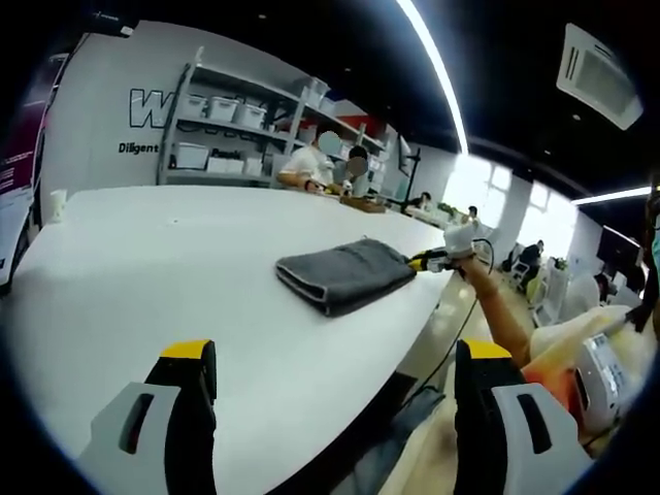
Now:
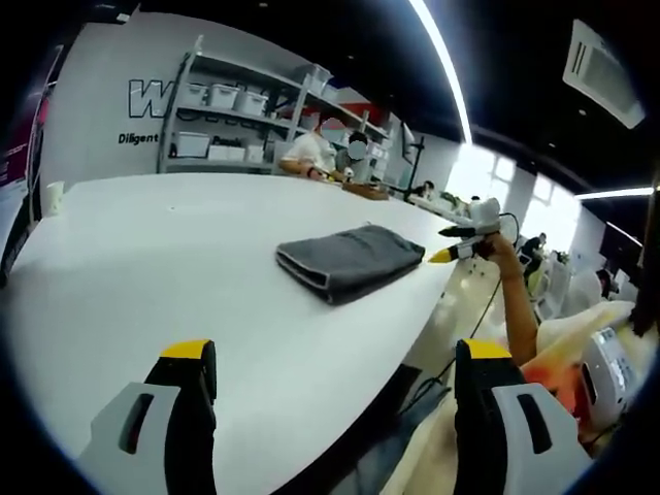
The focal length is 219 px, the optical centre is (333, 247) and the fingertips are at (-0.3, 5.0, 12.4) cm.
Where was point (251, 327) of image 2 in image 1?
[251, 337]
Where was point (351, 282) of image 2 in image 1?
[347, 295]
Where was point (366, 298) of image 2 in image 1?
[362, 310]
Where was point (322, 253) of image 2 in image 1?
[320, 267]
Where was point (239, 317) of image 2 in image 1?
[240, 327]
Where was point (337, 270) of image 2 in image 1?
[335, 284]
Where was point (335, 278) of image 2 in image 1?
[333, 292]
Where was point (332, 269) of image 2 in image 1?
[330, 283]
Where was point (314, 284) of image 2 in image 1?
[312, 297]
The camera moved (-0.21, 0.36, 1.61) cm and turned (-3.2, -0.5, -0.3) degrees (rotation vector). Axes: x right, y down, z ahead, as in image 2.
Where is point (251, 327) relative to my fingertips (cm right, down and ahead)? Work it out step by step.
Same point in image 1: (251, 337)
Lens distortion: too large to triangulate
Depth by eye ≈ 22.4 cm
Right of the camera ≈ -9.4 cm
Down from the camera ≈ 9.1 cm
From the fingertips = (right, down, depth) − fingertips = (-9.4, 9.1, 22.4) − (-0.3, 5.0, 12.4) = (-9.1, 4.1, 10.0) cm
Is that point where the fingertips would close? no
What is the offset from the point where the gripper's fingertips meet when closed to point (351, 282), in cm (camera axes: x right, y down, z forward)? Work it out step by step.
Same point in image 1: (347, 295)
Lens distortion: small
With the camera's turn undone = (347, 295) rotated by (3.2, 0.5, 0.3) degrees = (349, 282)
Shift in x = 349 − 351 = -2 px, too small to triangulate
Depth by eye ≈ 32.9 cm
Right of the camera = (x − centre x) × depth / focal length = (351 − 333) × 32.9 / 219 = 2.7 cm
Down from the camera = (y − centre y) × depth / focal length = (282 − 247) × 32.9 / 219 = 5.3 cm
From the fingertips = (right, down, depth) − fingertips = (2.7, 5.3, 32.9) − (-0.3, 5.0, 12.4) = (3.0, 0.3, 20.5) cm
Is that point where the fingertips would close? no
